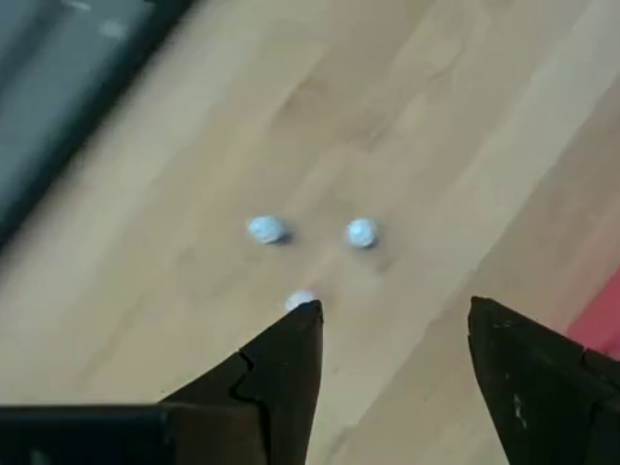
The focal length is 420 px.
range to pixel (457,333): 284 millimeters
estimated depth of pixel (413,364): 288 millimeters
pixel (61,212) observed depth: 372 millimeters
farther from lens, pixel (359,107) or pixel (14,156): Pixel (14,156)
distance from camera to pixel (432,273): 293 millimeters
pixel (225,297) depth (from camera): 328 millimeters
